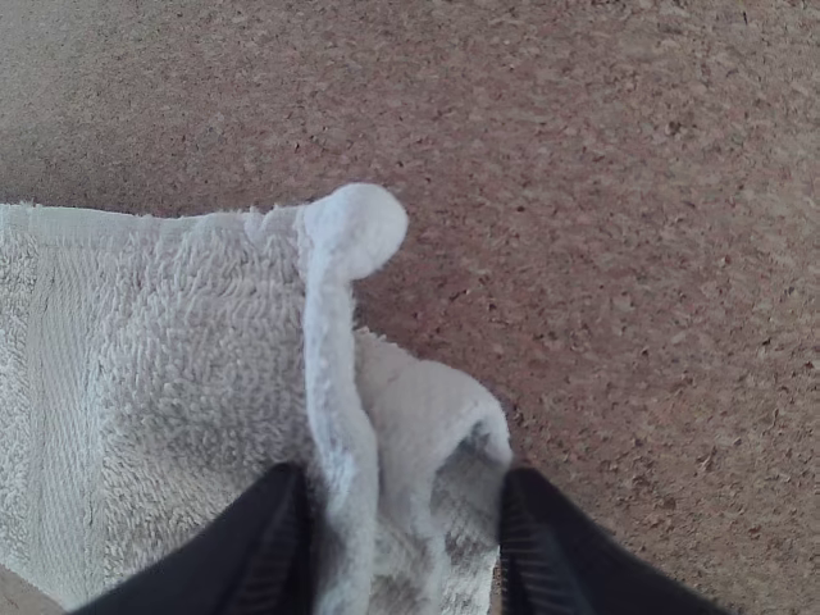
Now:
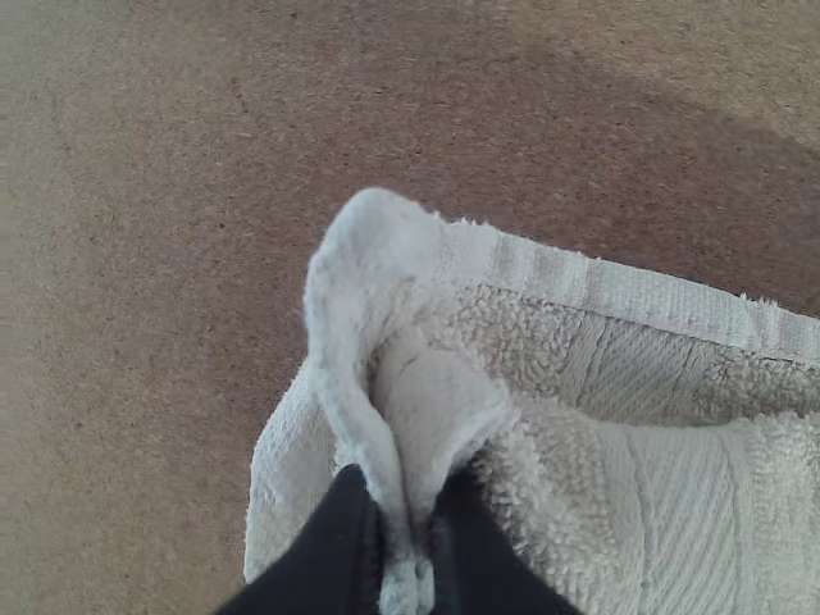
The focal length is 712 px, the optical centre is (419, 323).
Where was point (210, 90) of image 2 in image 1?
out of view
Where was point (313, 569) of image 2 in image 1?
on the gripper
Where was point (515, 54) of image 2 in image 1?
out of view
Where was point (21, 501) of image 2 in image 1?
out of view
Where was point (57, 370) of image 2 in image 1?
out of view
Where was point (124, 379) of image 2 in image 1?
out of view
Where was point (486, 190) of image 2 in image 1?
out of view
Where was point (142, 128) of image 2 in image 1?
out of view
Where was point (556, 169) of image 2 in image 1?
out of view
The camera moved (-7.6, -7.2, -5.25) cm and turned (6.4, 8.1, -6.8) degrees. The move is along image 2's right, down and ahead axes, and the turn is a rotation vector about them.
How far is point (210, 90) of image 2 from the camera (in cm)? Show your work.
Same point in image 1: out of view, so can't triangulate
Depth ≈ 20.1 cm
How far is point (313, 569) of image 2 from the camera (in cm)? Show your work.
Same point in image 1: it moves with the camera, so can't triangulate
Depth ≈ 6.1 cm
